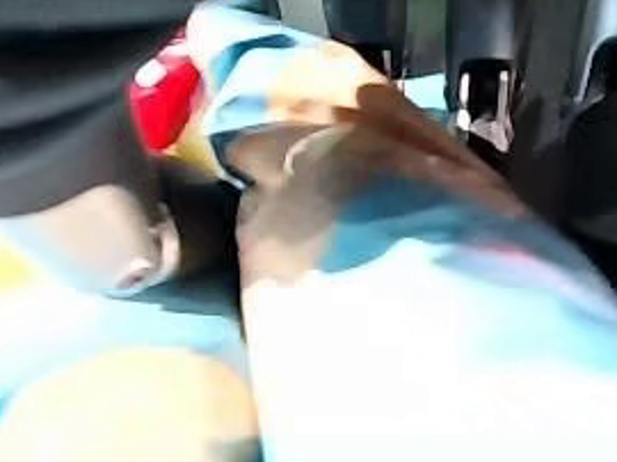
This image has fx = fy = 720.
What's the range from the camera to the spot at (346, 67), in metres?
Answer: 0.122 m
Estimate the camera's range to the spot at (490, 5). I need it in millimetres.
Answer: 128 mm
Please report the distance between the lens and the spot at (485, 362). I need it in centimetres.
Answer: 8.2 cm
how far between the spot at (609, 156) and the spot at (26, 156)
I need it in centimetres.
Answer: 9.7 cm
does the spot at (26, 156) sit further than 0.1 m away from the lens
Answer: Nope
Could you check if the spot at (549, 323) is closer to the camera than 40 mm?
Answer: Nope
